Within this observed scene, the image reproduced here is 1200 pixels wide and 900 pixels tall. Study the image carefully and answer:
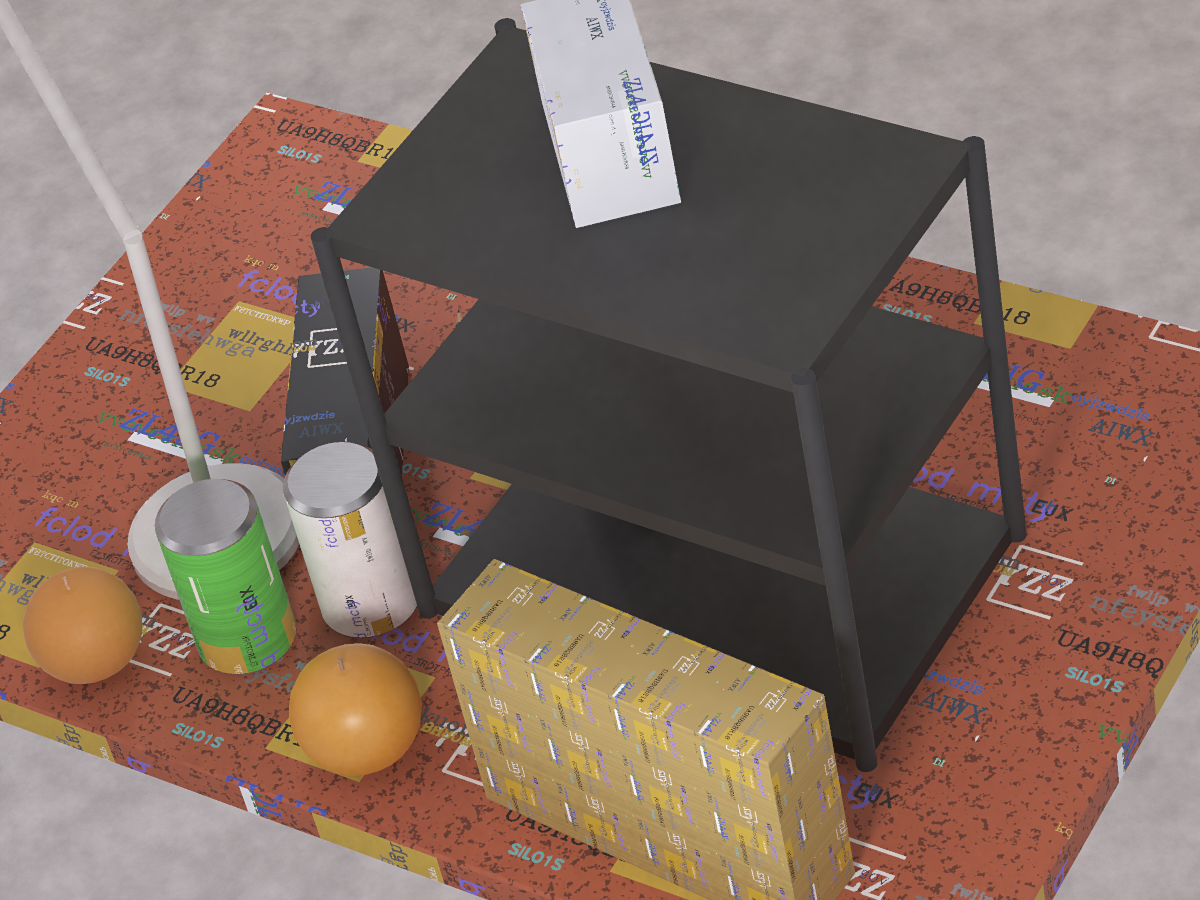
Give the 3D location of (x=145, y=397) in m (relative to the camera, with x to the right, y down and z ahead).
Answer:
(-0.320, -0.037, 2.497)

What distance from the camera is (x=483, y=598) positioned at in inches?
81.91

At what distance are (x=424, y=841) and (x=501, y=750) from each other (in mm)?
86

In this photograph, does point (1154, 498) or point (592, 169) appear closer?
point (592, 169)

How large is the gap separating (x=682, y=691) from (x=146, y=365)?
2.179ft

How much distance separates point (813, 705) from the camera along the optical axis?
1.98m

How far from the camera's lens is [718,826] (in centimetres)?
203.8

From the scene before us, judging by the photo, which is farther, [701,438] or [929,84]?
[929,84]

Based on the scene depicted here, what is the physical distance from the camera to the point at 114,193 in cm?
213.3

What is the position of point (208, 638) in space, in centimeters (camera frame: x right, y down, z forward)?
(-25.1, 12.1, 227.0)

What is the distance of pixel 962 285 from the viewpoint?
244.5 cm

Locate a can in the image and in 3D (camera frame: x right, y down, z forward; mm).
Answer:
(349, 540), at (-158, 57, 2231)

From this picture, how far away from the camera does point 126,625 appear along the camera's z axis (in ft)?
7.47

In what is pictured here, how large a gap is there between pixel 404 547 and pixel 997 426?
38.3cm

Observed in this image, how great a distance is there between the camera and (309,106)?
8.859 ft

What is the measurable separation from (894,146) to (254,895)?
4.760 ft

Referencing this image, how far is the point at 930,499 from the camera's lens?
7.500ft

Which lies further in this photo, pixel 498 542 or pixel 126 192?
pixel 126 192
